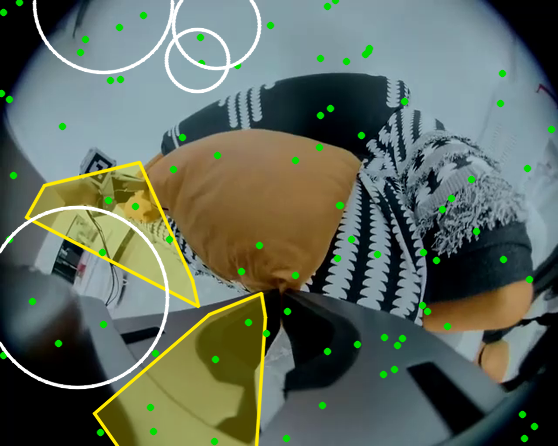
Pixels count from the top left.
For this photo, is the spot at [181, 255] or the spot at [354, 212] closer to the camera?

The spot at [354, 212]

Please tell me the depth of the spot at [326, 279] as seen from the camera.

19.3 centimetres

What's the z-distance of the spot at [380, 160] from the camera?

34.2 centimetres

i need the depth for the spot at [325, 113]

37.5 centimetres

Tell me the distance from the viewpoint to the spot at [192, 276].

31.7 centimetres

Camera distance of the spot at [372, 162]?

36.1 centimetres

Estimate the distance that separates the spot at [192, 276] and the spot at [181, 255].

6.8 centimetres

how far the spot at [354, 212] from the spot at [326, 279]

15.0 centimetres

